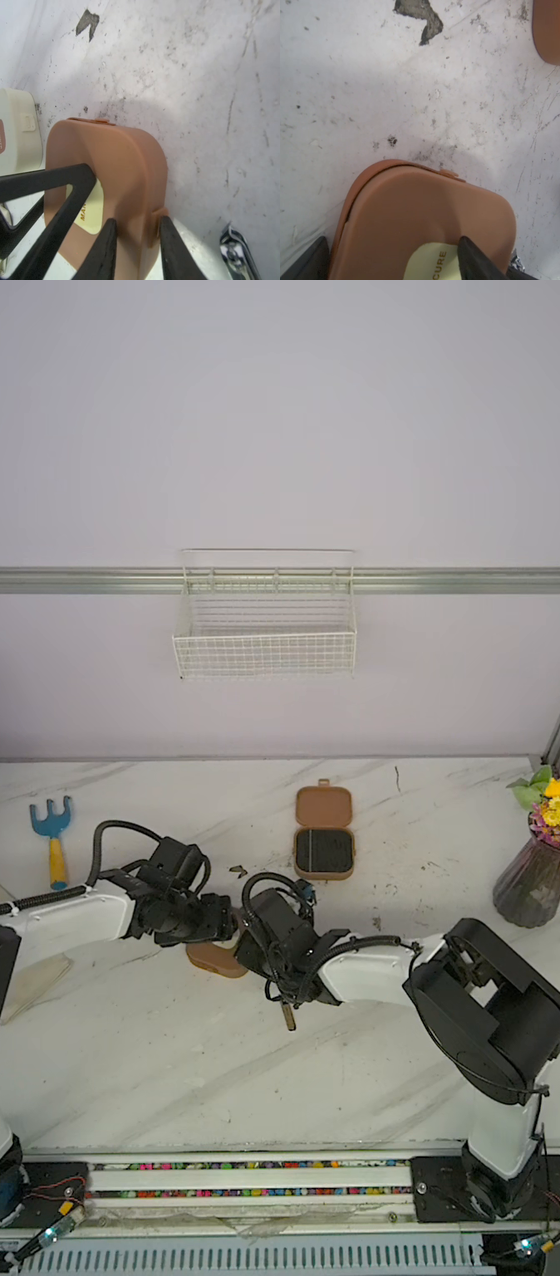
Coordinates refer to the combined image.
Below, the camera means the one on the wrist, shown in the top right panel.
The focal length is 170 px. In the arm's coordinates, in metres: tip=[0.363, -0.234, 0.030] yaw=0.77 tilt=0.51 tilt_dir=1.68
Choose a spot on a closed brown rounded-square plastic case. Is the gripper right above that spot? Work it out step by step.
Closed brown rounded-square plastic case: at (419, 223)
Going straight down, the gripper lands at: (395, 246)
Error right in the picture ≈ 0.008 m
Error up in the picture ≈ 0.016 m
Picture right, in the arm's axes = (cos(yaw), sin(yaw)) = (cos(0.77), sin(0.77)) = (0.718, 0.696)
Picture up, in the arm's axes = (-sin(yaw), cos(yaw)) = (-0.696, 0.718)
Move = error right × picture right + error up × picture up = 0.008 × (0.718, 0.696) + 0.016 × (-0.696, 0.718) = (-0.005, 0.017) m
Goal = tip + move = (0.363, -0.234) + (-0.005, 0.017) = (0.358, -0.217) m
Length of the move = √((-0.005)² + 0.017²) = 0.018 m
Lined up (within 0.02 m)? 0.018 < 0.02, so yes
